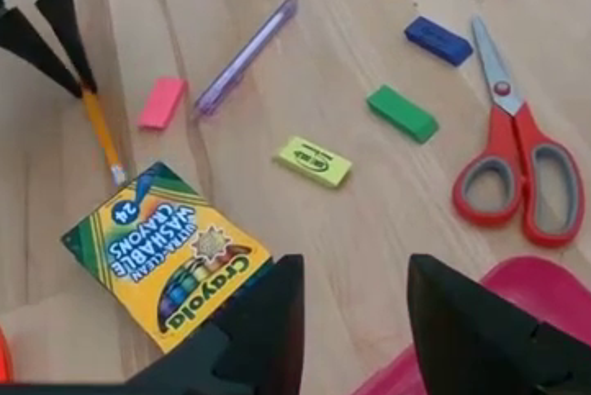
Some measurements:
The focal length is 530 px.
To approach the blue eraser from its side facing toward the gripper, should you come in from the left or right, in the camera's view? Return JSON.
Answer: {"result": "left"}
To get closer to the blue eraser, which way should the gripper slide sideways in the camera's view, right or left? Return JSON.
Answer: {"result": "right"}
